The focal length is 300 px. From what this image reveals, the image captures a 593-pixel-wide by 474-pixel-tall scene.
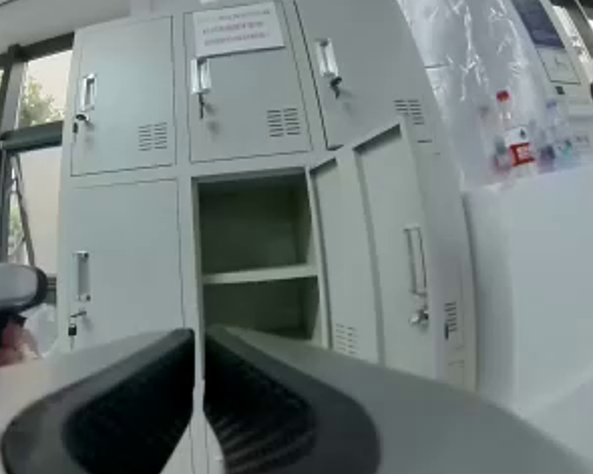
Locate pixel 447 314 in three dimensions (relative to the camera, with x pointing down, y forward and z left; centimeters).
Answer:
(16.6, 66.0, -32.1)

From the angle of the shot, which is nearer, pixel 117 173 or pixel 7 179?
pixel 117 173

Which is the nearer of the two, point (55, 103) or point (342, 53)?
point (342, 53)

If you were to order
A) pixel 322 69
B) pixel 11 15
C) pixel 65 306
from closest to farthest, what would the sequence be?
pixel 65 306
pixel 322 69
pixel 11 15

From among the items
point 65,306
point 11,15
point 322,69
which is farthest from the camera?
point 11,15

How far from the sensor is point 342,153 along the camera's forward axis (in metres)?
0.542

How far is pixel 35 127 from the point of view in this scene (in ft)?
3.850

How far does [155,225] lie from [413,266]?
1.545 feet

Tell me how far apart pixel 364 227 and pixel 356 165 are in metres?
0.103

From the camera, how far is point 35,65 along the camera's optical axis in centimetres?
126.2

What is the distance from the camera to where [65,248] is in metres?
0.540

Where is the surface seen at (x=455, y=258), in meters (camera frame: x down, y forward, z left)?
(0.051, 0.670, -0.342)

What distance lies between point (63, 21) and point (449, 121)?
2.030 meters

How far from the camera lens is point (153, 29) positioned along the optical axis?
0.599 m

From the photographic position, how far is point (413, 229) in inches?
17.39

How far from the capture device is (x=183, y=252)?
1.916 ft

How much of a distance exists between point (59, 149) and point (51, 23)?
841 millimetres

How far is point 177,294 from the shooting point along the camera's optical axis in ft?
1.896

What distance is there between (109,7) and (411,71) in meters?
1.669

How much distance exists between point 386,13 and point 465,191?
489 millimetres

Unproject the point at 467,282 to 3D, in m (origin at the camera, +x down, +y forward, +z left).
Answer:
(0.103, 0.672, -0.372)

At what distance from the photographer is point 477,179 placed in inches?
28.28

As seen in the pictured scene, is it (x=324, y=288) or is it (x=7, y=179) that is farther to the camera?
(x=7, y=179)
